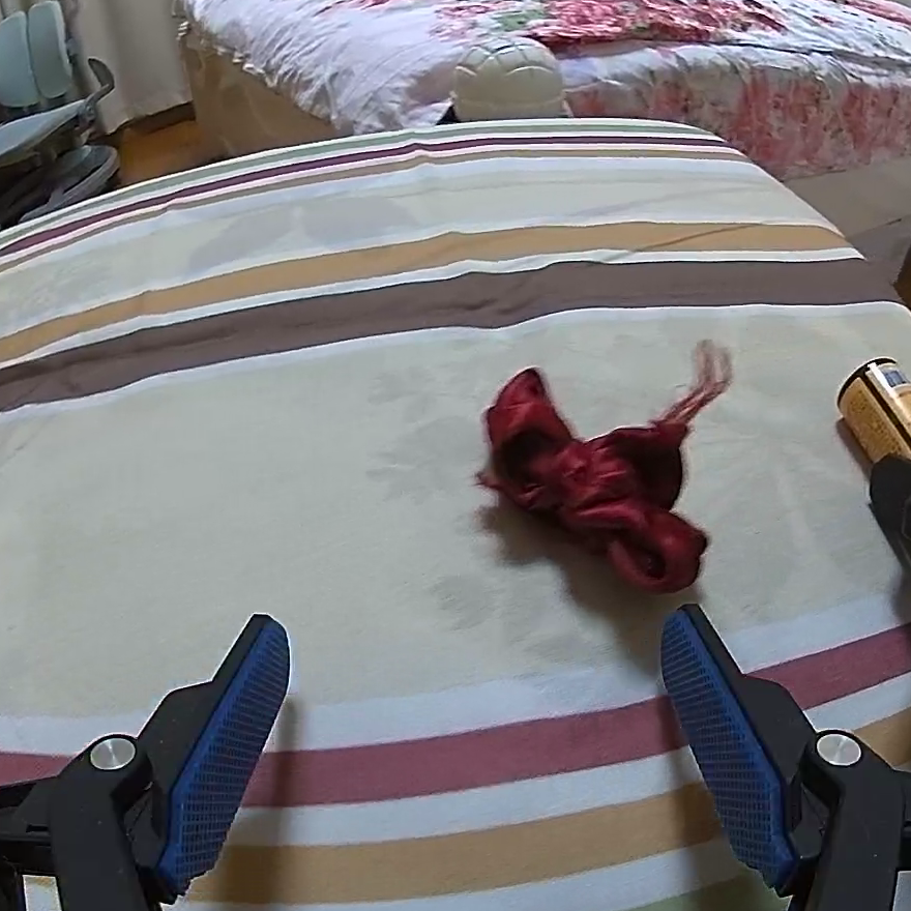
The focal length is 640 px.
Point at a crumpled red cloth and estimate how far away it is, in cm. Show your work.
Location: (595, 482)
Edge pixels: (487, 442), (684, 468)
Size in pixels = √((684 - 487)² + (468 - 442)²) = 199 px
Real size ≈ 4.4 cm
Distance from the camera = focal length × real size / size in pixels = 640 × 4.4 / 199 = 14.2 cm
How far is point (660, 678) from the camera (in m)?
0.122
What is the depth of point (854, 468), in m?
0.157
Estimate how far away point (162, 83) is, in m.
2.066
